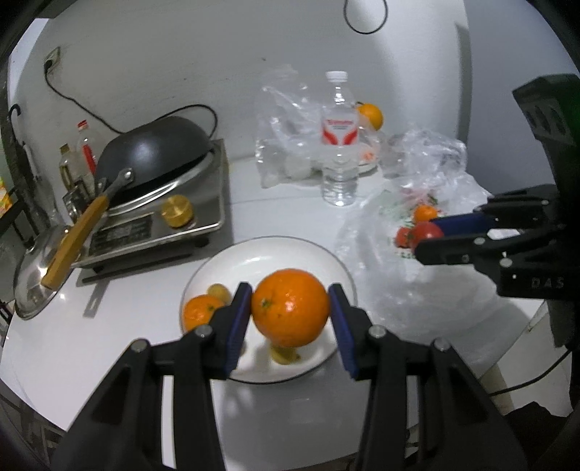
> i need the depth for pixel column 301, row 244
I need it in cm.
Looks like 26.6 centimetres.
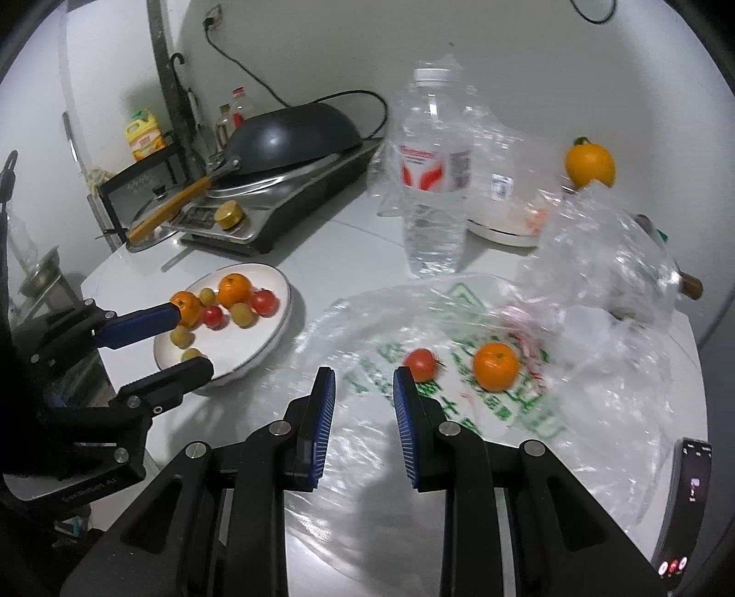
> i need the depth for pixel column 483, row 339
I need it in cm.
Looks like 23.8 centimetres.
